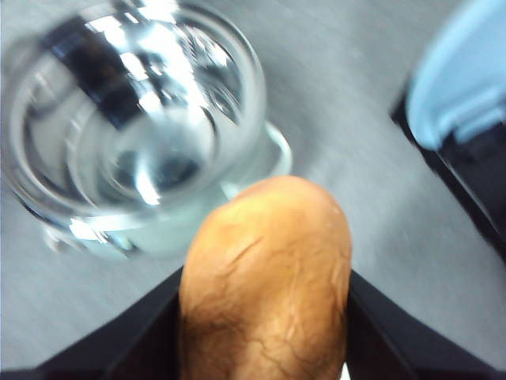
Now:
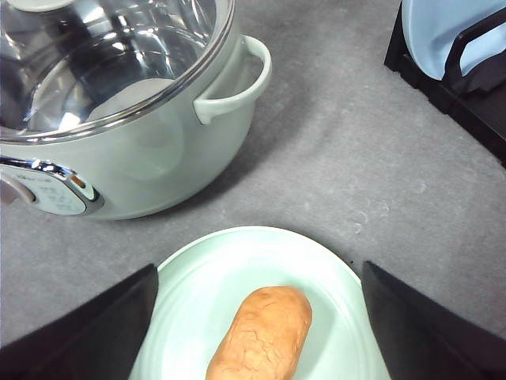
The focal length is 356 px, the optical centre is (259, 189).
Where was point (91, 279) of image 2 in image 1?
[125, 299]
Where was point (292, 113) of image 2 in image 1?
[302, 159]
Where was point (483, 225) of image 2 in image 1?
[450, 281]
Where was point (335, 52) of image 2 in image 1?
[346, 98]
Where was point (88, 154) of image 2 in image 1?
[138, 228]
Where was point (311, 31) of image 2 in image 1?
[326, 72]
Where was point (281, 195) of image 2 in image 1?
hidden
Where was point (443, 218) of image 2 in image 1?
[419, 273]
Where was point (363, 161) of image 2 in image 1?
[359, 213]
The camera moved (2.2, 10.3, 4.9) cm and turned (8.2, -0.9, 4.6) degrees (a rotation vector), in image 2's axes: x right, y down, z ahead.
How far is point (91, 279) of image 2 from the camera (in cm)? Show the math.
In image 1: (125, 299)
Lens distortion: small
With the camera's turn undone = (125, 299) rotated by (-8.2, 0.9, -4.6) degrees = (135, 368)
Disparity in y = 368 - 279 = 89 px
Pixels from centre = 368 - 189 = 179 px
Depth = (focal length · move down - pixels from centre · move ahead) / disparity = (356 · 10.3 - 179 · 4.9) / 89 = (3666.8 - 877.1) / 89 = 2789.7 / 89 = 31.3 cm
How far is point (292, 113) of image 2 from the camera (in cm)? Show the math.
In image 1: (302, 159)
Lens distortion: small
With the camera's turn undone = (302, 159) rotated by (-8.2, 0.9, -4.6) degrees = (307, 206)
Disparity in y = 206 - 113 = 93 px
Pixels from centre = 206 - 189 = 17 px
Depth = (focal length · move down - pixels from centre · move ahead) / disparity = (356 · 10.3 - 17 · 4.9) / 93 = (3666.8 - 83.3) / 93 = 3583.5 / 93 = 38.5 cm
